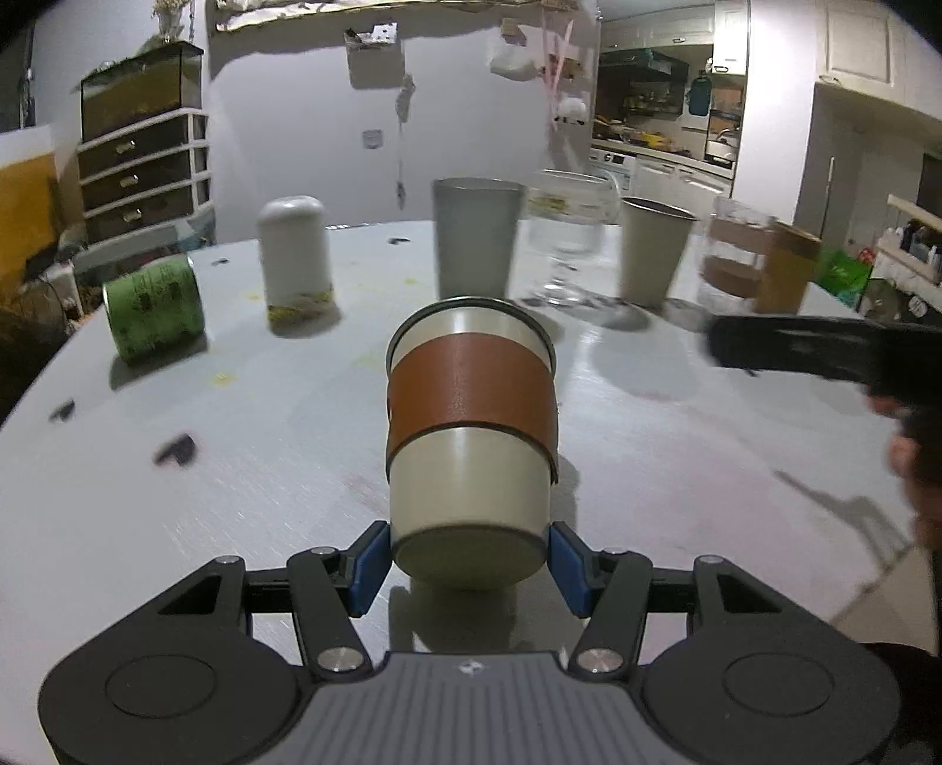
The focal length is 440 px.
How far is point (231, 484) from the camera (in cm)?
20.6
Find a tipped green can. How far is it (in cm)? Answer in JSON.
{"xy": [153, 309], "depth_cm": 25.1}
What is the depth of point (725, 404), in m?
0.285
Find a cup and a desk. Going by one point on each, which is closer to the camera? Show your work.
Cup: at (467, 435), depth ≈ 12.8 cm
Desk: at (235, 471), depth ≈ 21.3 cm
Compare the depths: 12.8 < 21.3
Closer to the camera: cup
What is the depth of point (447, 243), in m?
0.328
